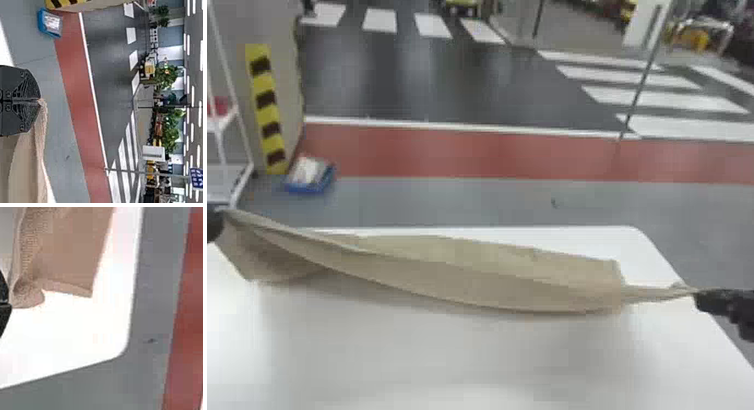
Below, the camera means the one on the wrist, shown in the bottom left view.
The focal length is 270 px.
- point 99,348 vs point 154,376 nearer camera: point 99,348
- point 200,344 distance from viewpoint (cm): 270
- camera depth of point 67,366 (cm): 49
